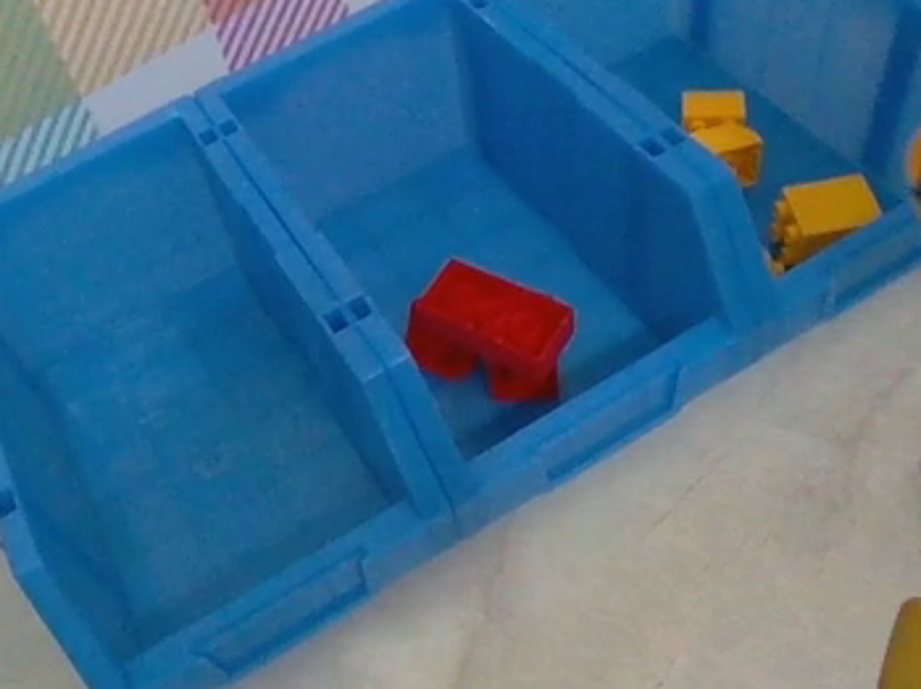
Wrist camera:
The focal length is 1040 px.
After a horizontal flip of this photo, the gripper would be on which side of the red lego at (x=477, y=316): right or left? Right
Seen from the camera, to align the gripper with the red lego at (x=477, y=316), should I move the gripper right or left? Right
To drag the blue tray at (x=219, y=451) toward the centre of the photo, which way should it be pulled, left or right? Right
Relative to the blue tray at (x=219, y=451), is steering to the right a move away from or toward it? Away from
